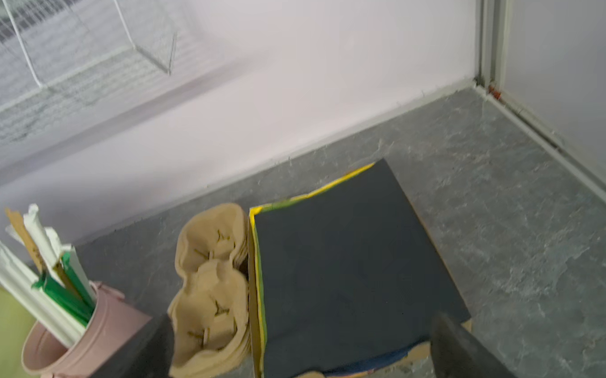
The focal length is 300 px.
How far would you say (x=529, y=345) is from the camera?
29.3 centimetres

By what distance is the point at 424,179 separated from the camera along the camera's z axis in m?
0.437

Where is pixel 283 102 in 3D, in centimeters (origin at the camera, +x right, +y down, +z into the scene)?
(-3.5, -15.0, 53.9)

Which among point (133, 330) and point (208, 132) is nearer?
point (133, 330)

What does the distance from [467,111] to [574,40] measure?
0.501 feet

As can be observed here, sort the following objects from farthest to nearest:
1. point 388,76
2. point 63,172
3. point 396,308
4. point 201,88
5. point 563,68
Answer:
point 63,172 → point 388,76 → point 201,88 → point 563,68 → point 396,308

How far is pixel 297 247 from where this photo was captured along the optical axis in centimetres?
38.4

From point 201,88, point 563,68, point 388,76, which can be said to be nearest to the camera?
point 563,68

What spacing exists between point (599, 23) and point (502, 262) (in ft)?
0.886

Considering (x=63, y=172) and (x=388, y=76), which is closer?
(x=388, y=76)

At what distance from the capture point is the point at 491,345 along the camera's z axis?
0.992 feet

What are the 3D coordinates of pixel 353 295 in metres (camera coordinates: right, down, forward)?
(0.053, 0.103, 0.328)

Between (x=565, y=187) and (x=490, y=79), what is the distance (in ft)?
0.826

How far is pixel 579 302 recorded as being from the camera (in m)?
0.297

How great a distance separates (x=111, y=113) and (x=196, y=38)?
0.661 ft

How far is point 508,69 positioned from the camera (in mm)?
494

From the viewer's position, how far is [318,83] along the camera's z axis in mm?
526

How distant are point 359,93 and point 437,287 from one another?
359 millimetres

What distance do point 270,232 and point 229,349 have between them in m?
0.136

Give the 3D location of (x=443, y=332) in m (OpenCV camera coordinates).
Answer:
(0.040, 0.038, 0.090)

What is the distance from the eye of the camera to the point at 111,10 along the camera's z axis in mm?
391

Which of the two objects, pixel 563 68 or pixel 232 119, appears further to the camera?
pixel 232 119

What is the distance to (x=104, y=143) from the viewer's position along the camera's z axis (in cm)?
54.4
